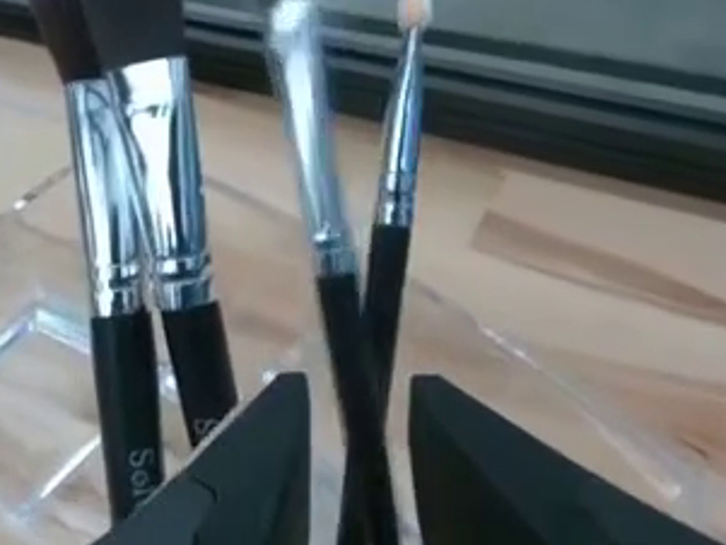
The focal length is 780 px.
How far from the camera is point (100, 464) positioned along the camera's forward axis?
195 mm

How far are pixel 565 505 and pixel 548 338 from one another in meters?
0.154

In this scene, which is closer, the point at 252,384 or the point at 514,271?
the point at 252,384

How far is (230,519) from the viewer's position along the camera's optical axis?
2.54 inches

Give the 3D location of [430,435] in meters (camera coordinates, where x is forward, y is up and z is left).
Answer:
(0.093, -0.019, -0.008)

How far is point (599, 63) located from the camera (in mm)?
1830

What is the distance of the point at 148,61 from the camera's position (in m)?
0.138

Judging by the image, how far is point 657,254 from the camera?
9.43 inches

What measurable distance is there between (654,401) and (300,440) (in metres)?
0.145

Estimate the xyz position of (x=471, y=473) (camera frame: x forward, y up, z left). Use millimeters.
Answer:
(81, -20, -11)

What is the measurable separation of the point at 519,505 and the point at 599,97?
22.1 centimetres

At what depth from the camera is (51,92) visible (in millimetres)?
314

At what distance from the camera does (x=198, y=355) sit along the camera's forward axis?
0.146 m

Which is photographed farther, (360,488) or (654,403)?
(654,403)

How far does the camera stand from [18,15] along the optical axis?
339 millimetres

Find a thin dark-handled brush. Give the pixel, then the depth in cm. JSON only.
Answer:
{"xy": [343, 319], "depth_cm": 11.2}

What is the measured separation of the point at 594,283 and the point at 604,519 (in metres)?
0.172

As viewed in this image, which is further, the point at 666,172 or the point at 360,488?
the point at 666,172
